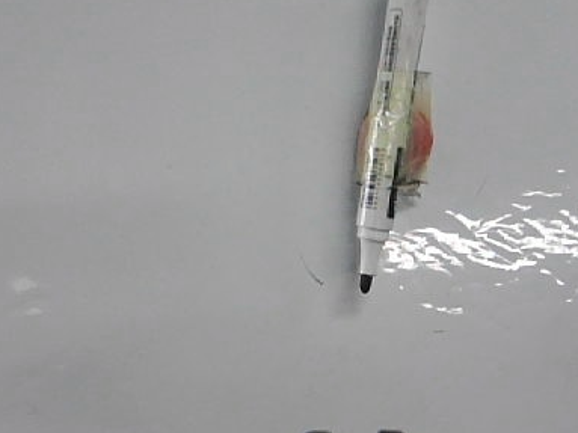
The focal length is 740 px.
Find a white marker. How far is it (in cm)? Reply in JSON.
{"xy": [394, 110], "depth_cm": 28.2}
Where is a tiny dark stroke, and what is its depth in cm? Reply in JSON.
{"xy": [308, 269], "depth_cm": 30.7}
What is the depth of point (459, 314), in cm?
31.0
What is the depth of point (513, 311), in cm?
31.1
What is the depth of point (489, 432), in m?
0.31
